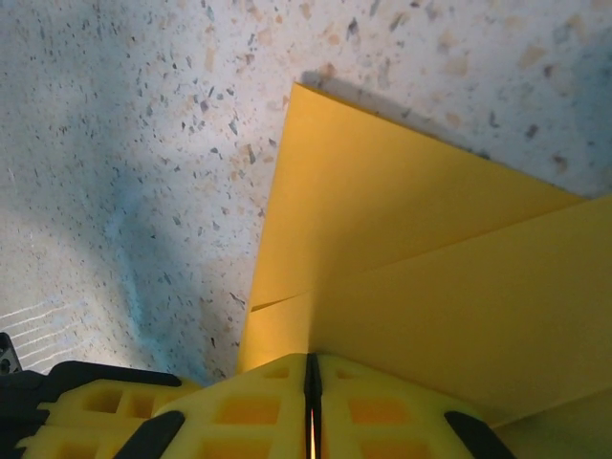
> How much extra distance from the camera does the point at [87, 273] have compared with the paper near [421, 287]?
Something like 127 mm.
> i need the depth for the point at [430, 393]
Roughly 68 mm from the viewpoint.
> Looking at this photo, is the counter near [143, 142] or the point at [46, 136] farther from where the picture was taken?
The point at [46, 136] is farther.
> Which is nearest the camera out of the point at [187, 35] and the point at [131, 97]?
It's the point at [187, 35].
